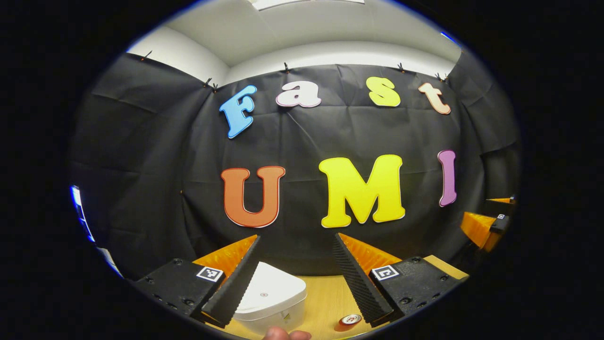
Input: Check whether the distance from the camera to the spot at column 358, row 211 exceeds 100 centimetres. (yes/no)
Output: no
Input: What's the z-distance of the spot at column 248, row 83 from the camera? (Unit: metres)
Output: roughly 0.721 metres
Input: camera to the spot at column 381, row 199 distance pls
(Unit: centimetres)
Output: roughly 52.2 centimetres
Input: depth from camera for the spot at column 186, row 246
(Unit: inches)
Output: roughly 21.2 inches
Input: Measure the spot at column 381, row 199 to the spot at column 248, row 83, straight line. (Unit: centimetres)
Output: roughly 100.0 centimetres
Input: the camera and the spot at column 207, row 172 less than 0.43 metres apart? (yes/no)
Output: no
